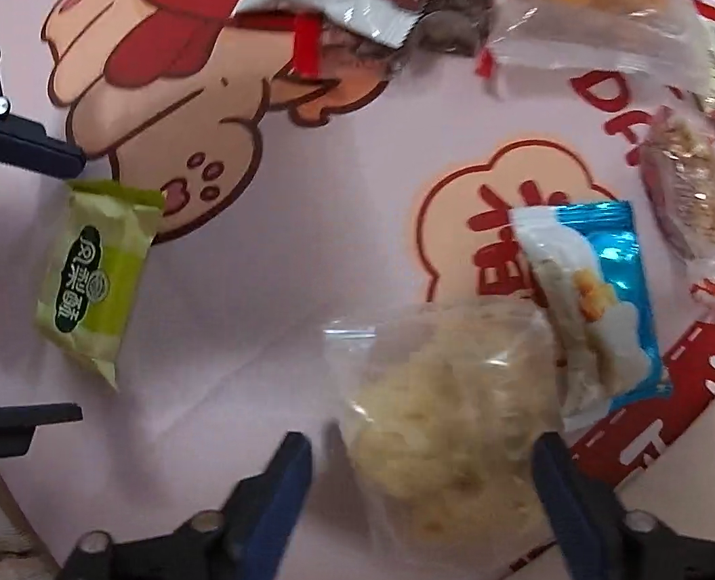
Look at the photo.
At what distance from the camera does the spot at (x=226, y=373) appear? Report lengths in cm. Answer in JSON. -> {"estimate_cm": 13.6}
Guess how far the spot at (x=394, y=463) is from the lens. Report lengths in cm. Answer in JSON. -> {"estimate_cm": 10.6}
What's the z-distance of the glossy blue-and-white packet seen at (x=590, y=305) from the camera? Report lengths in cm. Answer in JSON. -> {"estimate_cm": 10.9}
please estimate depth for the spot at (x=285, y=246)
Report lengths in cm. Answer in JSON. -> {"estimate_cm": 13.8}
